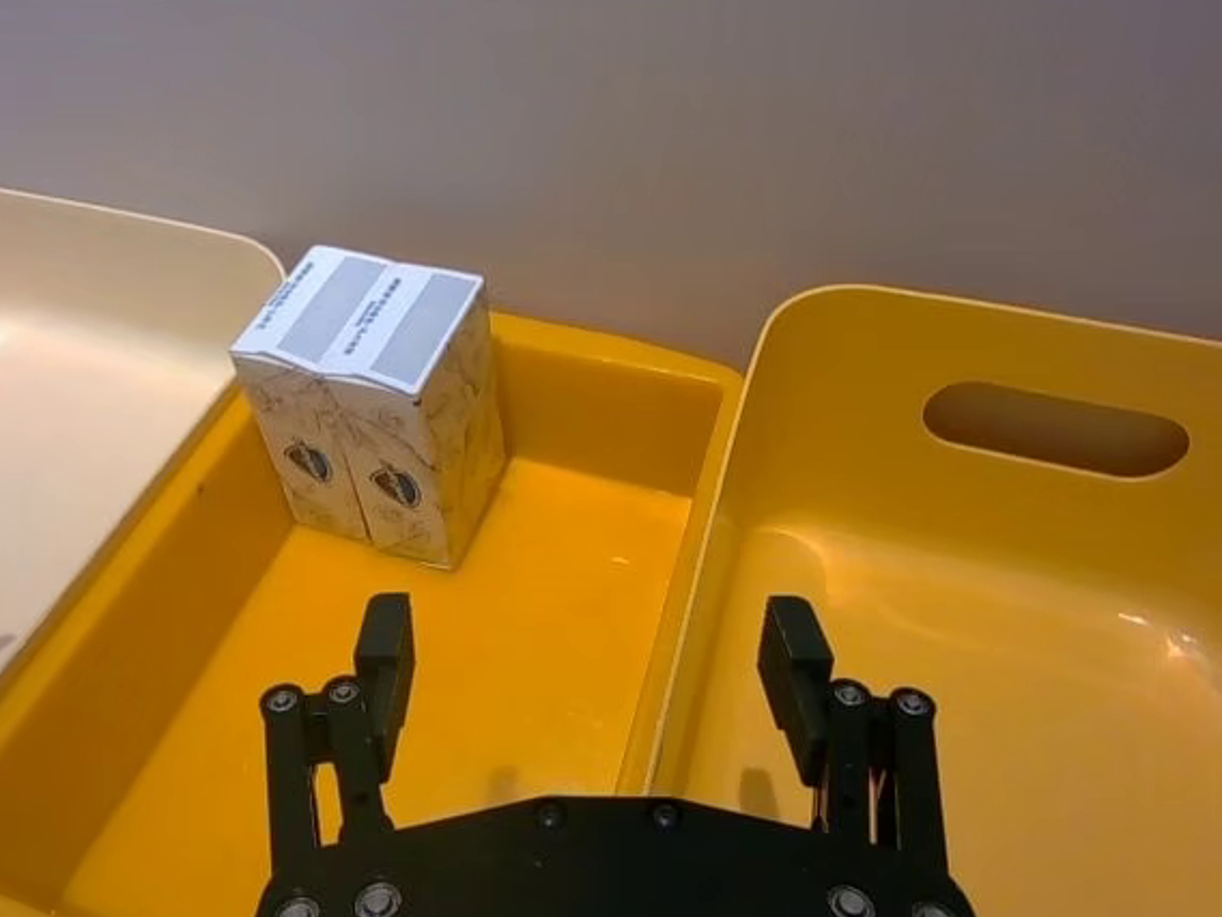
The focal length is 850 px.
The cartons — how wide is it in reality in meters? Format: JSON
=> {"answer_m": 0.100}
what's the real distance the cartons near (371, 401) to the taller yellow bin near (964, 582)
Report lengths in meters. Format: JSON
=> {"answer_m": 0.233}
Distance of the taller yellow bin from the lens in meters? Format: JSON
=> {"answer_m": 0.323}
